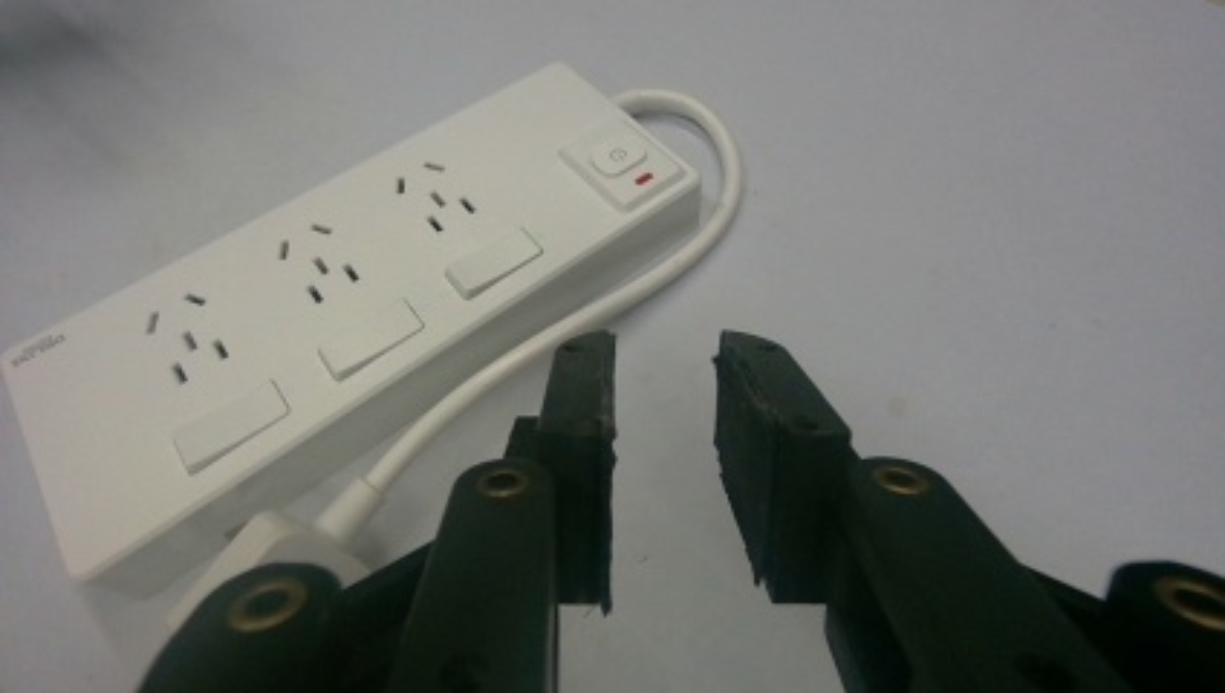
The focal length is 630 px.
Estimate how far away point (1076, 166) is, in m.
0.246
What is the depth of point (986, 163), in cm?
24.8
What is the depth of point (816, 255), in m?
0.228
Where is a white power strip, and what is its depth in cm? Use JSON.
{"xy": [258, 362], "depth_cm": 18.6}
